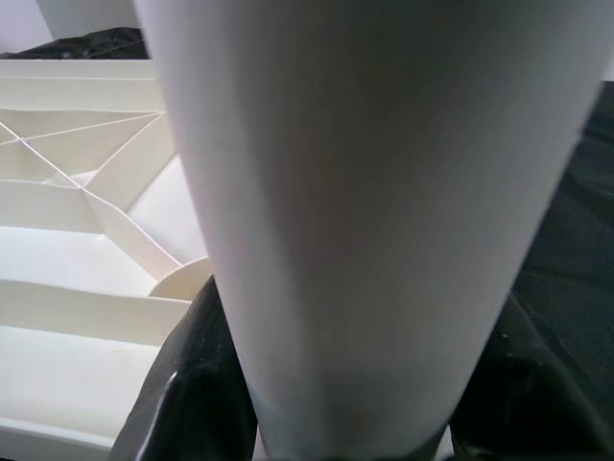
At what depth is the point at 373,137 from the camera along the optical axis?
0.044 m

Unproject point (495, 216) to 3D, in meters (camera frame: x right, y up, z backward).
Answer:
(0.025, 0.001, -0.050)

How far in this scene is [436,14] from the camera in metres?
0.037

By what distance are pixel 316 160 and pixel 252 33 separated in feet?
0.050

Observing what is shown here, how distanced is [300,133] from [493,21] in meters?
0.022

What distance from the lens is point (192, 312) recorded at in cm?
6.7

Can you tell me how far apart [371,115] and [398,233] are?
0.016 meters

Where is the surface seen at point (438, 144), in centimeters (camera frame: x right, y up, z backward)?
(1.5, 0.9, -4.4)

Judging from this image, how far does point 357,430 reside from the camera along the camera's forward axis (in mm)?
57

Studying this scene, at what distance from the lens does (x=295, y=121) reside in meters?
0.044

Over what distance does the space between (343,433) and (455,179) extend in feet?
0.131

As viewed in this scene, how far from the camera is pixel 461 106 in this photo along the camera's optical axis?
0.137ft

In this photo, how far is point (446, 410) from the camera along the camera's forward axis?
6.0cm

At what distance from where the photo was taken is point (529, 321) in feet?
0.201

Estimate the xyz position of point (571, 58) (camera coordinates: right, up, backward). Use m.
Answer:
(0.028, 0.018, -0.041)

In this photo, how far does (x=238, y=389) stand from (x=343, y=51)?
51 mm

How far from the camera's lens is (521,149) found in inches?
1.79
